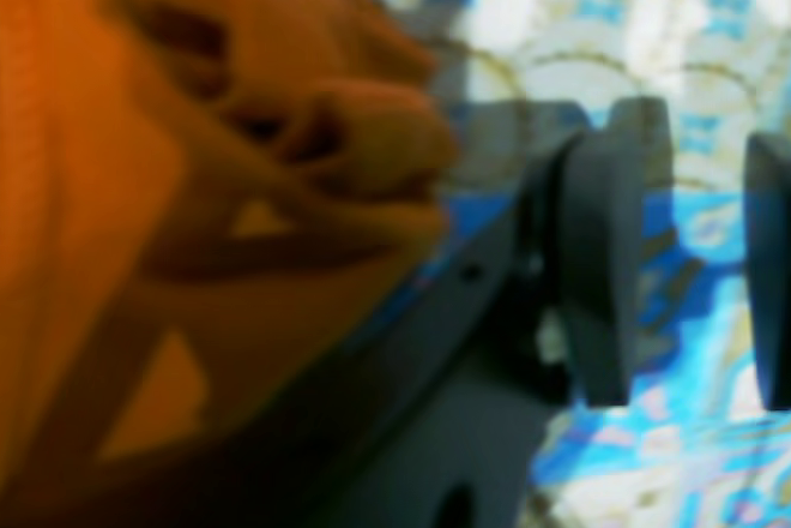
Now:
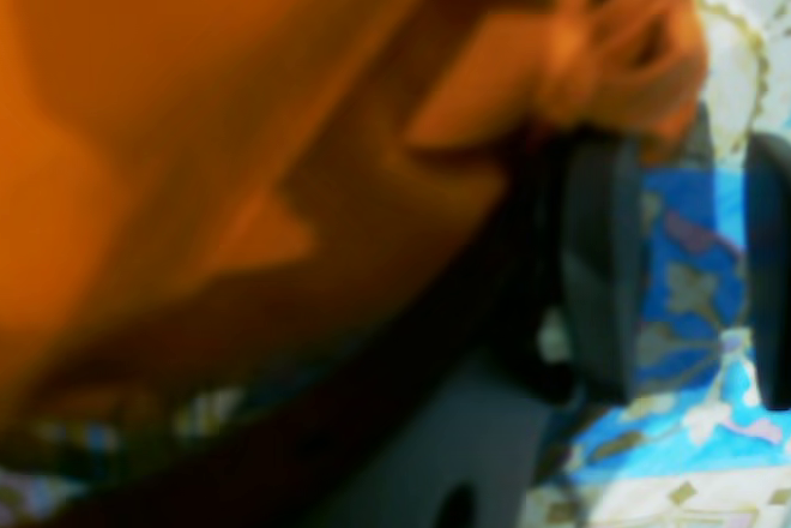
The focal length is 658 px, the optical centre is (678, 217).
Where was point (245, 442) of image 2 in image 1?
on the gripper
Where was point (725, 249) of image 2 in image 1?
hidden
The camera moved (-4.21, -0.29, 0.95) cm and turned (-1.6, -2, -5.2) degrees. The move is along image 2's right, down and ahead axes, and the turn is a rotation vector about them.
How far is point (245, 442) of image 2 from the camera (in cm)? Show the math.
Match in image 1: it moves with the camera, so can't triangulate
Depth ≈ 5.9 cm
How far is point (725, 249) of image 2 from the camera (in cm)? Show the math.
Match in image 1: hidden, so can't triangulate
Depth ≈ 14.6 cm
